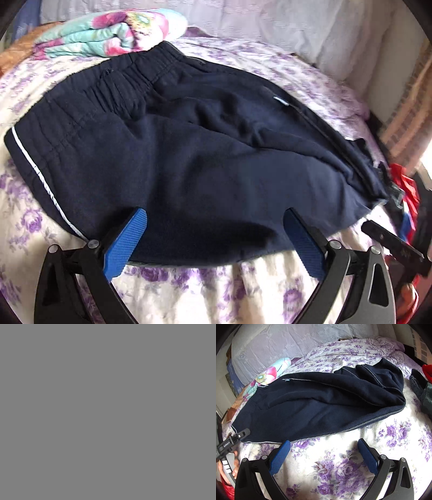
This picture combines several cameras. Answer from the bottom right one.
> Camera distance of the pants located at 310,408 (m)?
Approximately 0.157 metres
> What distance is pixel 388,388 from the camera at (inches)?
Approximately 4.4 inches
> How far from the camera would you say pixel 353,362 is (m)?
Approximately 0.308 metres
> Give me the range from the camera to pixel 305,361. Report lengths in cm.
Approximately 51.8 centimetres
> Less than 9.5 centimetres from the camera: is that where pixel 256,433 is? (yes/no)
No
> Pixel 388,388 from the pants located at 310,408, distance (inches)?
Approximately 6.0 inches
